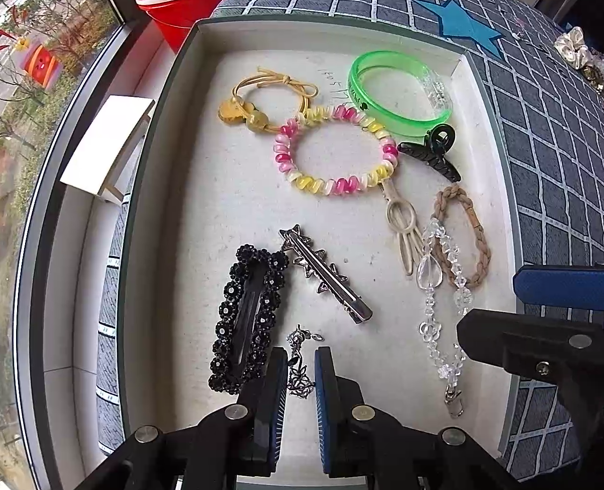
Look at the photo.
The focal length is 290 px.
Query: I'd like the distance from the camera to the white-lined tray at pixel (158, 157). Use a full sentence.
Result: From where the picture was taken, the white-lined tray at pixel (158, 157) is about 15.0cm away.
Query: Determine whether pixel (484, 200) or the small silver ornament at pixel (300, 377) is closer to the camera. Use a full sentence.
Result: When pixel (484, 200) and the small silver ornament at pixel (300, 377) are compared by distance to the camera, the closer is the small silver ornament at pixel (300, 377).
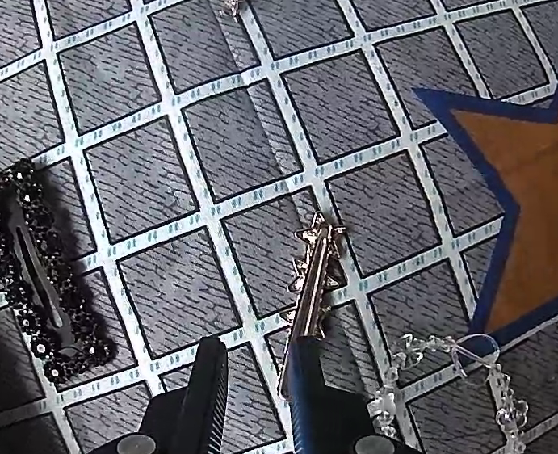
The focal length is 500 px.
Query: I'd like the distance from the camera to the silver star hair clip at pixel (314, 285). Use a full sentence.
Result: From where the picture was taken, the silver star hair clip at pixel (314, 285) is about 17.3cm away.
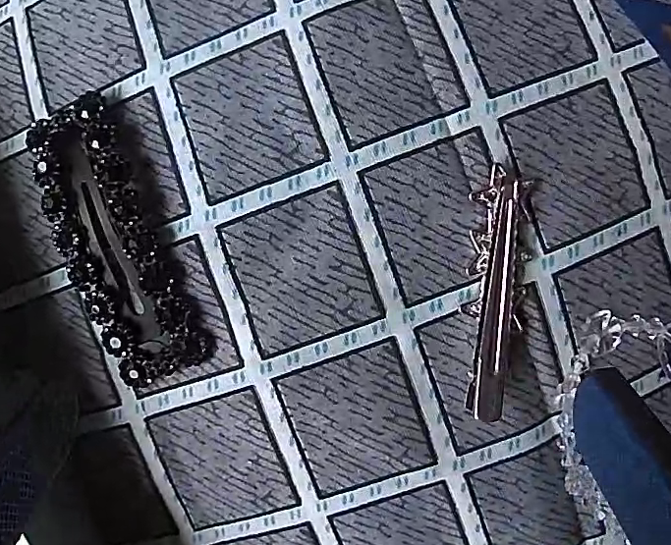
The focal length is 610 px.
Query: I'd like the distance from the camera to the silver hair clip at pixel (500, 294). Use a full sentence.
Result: From where the picture was taken, the silver hair clip at pixel (500, 294) is about 15.0cm away.
